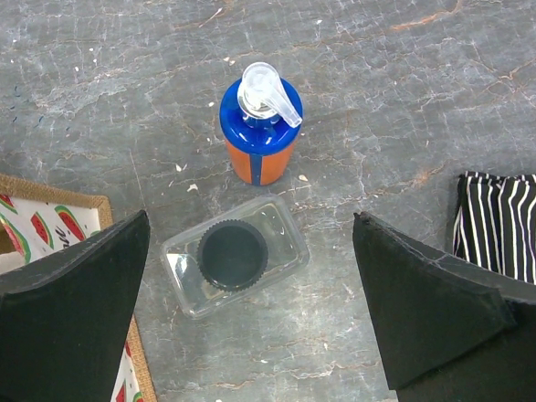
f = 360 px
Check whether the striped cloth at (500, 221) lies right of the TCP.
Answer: yes
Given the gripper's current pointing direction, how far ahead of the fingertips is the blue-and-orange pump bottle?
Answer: about 0.080 metres
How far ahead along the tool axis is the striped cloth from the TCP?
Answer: about 0.087 metres
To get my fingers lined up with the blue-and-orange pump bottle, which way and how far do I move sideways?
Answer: right by 0.006 metres
